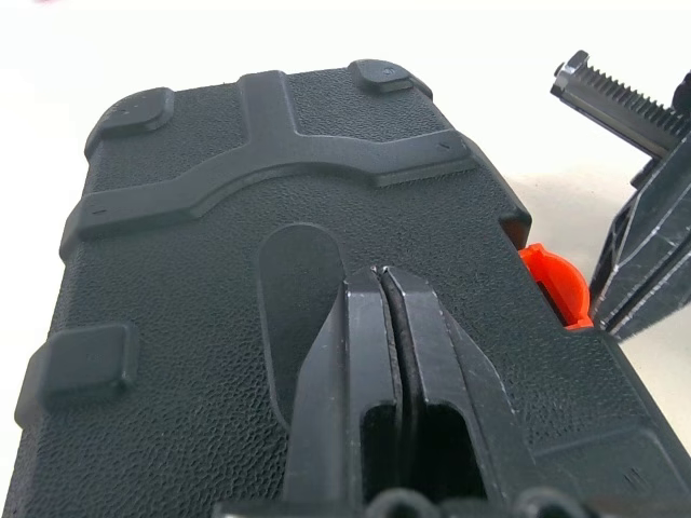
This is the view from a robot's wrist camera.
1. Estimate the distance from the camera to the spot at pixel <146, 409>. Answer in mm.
91 millimetres
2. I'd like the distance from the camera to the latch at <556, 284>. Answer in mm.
108 millimetres
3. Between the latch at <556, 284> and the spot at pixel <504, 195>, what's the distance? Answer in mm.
30 millimetres
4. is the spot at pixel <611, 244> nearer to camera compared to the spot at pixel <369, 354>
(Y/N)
N
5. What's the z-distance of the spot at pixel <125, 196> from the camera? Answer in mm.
124 millimetres
